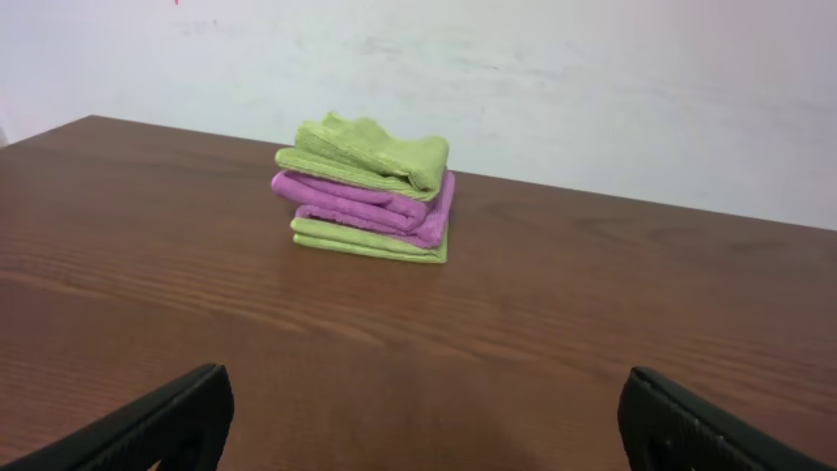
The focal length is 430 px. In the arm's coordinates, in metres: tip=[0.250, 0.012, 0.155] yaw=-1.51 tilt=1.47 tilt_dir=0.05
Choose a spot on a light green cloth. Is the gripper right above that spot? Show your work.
Light green cloth: pixel (347, 152)
Spot straight below the gripper: below the image
Offset right in the image ≈ -0.062 m
Offset up in the image ≈ 0.306 m
Image right, in the arm's axes = (cos(yaw), sin(yaw)) = (cos(-1.51), sin(-1.51)) = (0.061, -0.998)
Image up, in the arm's axes = (-sin(yaw), cos(yaw)) = (0.998, 0.061)
Move = offset right · image right + offset up · image up = -0.062 · (0.061, -0.998) + 0.306 · (0.998, 0.061) = (0.302, 0.081) m
Goal = tip + move = (0.250, 0.012) + (0.302, 0.081) = (0.552, 0.093) m
Length of the move = √(0.302² + 0.081²) = 0.313 m
Lined up (within 0.02 m)? 0.313 ≥ 0.02, so no
